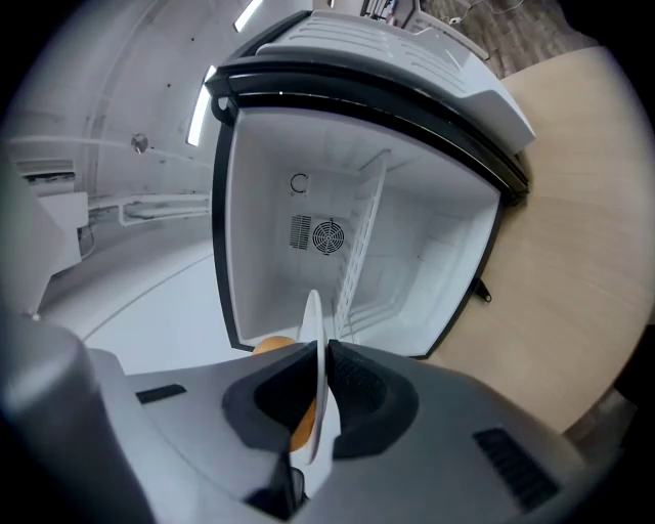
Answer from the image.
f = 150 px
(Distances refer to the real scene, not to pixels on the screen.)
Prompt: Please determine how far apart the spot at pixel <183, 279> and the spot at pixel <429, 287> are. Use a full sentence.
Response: The spot at pixel <183, 279> and the spot at pixel <429, 287> are 136 centimetres apart.

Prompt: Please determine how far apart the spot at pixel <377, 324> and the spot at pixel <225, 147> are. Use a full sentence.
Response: The spot at pixel <377, 324> and the spot at pixel <225, 147> are 43 centimetres apart.

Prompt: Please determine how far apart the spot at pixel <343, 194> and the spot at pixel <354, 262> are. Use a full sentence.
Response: The spot at pixel <343, 194> and the spot at pixel <354, 262> are 17 centimetres apart.

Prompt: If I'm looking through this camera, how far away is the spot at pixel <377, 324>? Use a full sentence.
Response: The spot at pixel <377, 324> lies at roughly 35 centimetres from the camera.

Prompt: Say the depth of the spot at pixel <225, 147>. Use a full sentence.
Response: From the lens, the spot at pixel <225, 147> is about 14 centimetres away.

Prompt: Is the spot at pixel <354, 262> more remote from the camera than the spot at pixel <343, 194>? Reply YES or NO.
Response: NO.

